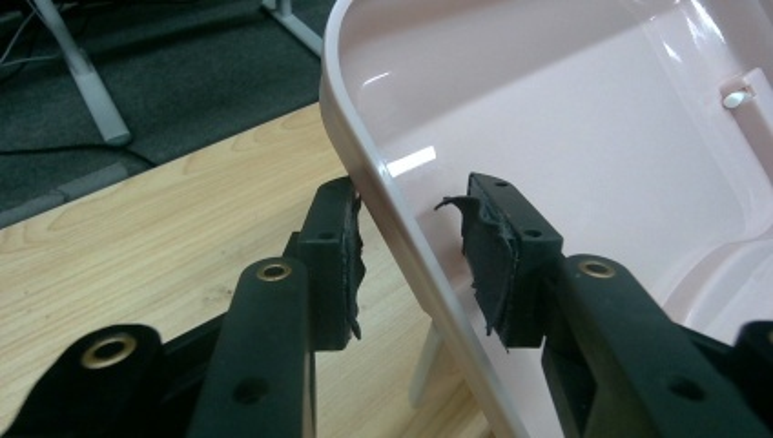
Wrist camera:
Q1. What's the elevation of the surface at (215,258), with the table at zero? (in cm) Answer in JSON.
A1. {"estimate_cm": 0.0}

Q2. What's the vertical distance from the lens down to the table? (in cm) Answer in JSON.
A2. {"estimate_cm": 24.1}

